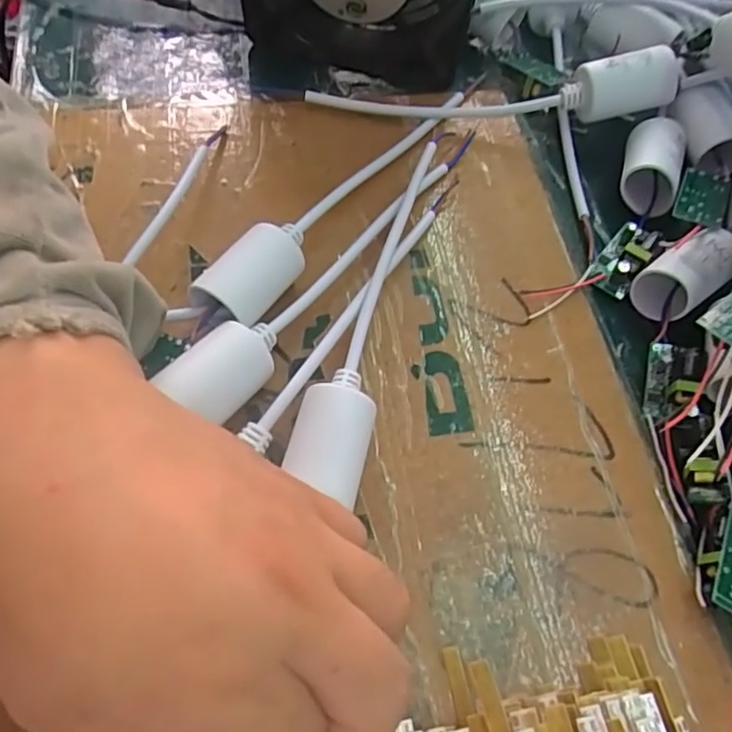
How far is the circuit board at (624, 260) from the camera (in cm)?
27.4
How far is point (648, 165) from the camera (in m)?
0.280
